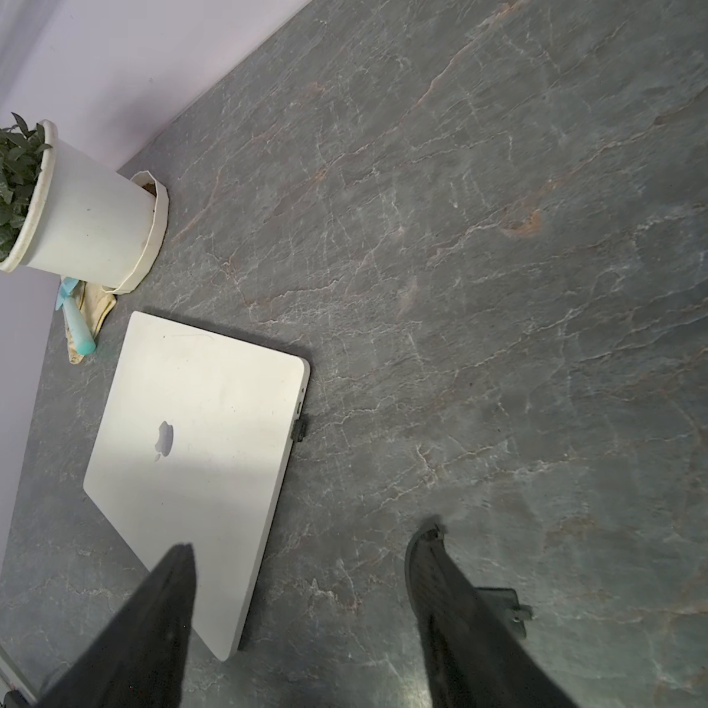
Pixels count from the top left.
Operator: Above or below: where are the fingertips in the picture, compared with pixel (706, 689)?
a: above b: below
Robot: a
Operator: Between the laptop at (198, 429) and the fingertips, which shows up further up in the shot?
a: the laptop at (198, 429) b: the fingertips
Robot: a
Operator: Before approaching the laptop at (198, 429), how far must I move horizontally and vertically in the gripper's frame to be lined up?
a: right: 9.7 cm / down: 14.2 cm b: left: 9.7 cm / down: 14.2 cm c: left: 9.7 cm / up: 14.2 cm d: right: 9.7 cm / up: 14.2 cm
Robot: b
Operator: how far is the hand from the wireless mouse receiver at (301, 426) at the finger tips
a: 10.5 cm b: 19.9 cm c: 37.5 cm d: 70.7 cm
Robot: b
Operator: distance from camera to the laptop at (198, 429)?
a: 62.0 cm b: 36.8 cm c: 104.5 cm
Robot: b
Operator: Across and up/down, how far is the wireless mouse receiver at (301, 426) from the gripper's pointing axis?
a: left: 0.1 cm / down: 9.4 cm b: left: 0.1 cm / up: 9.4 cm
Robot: a
